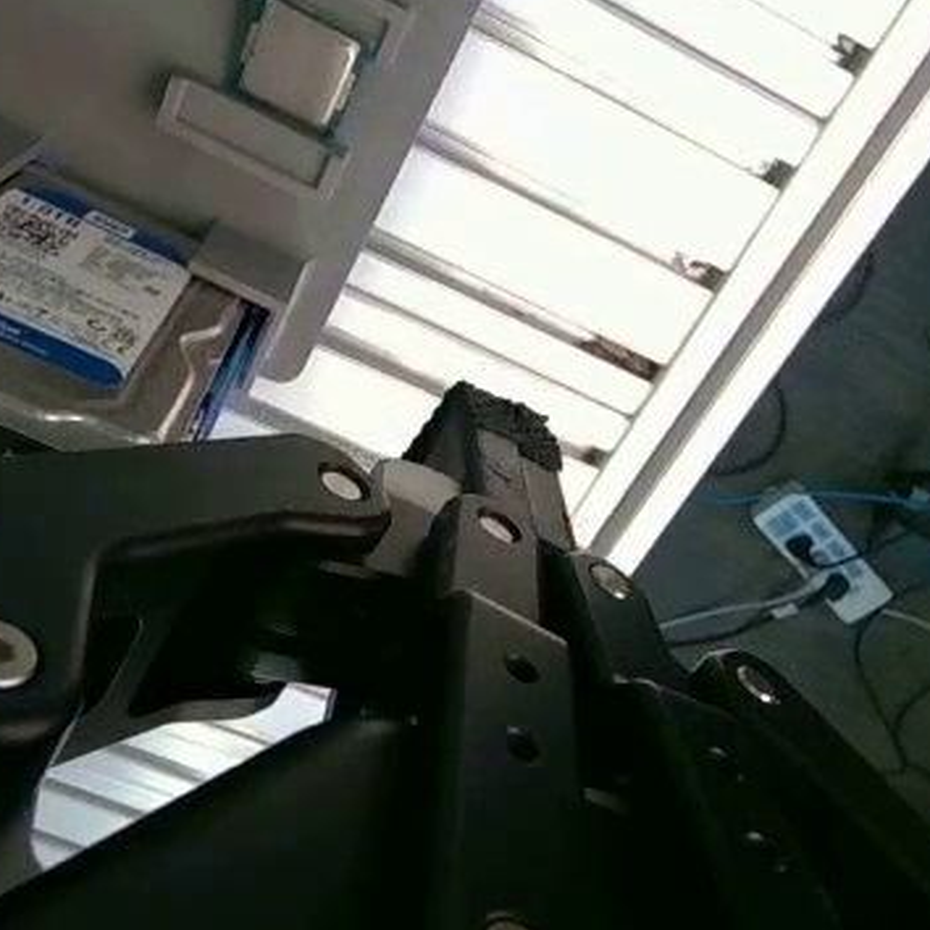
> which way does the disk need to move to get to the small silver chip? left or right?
right
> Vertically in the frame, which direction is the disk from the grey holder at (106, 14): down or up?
down
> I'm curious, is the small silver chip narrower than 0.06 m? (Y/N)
Y
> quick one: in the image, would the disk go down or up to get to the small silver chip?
up
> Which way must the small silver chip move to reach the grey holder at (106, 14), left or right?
left
